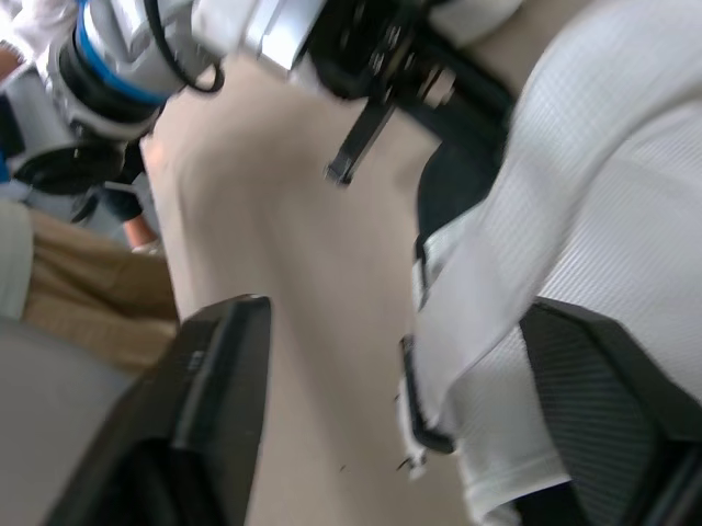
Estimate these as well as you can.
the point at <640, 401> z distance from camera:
6.2 centimetres.
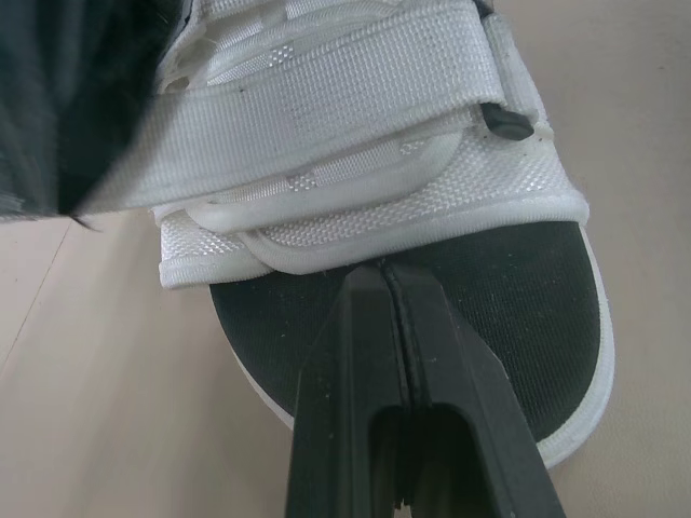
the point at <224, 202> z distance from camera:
10.1 centimetres.
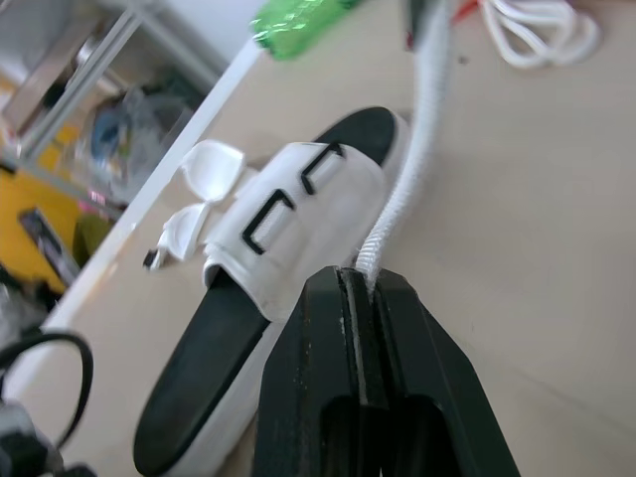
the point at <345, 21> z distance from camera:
42.0 centimetres.
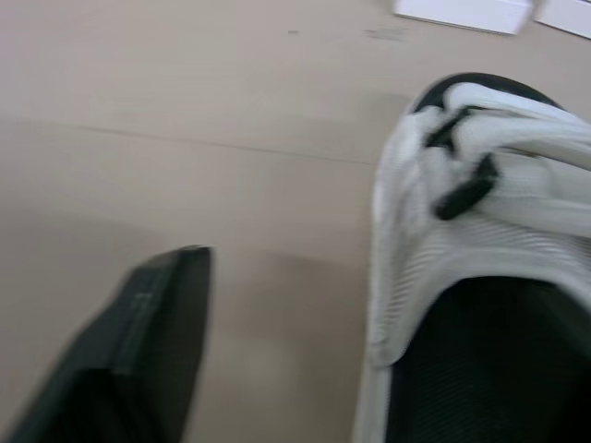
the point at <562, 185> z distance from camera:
8.5 centimetres.
